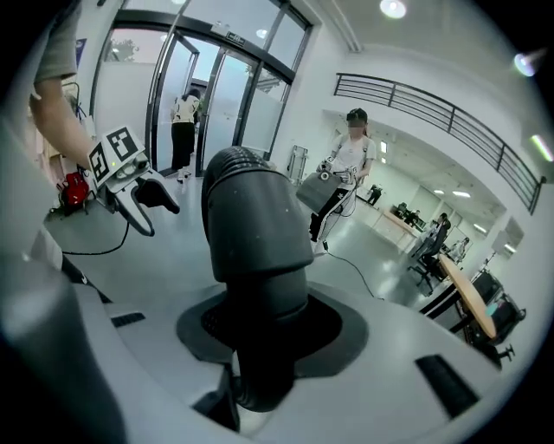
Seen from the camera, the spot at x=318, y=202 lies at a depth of 1.11 metres.
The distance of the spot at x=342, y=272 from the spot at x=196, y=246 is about 1.55 metres.
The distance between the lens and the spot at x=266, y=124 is 2.69 metres.
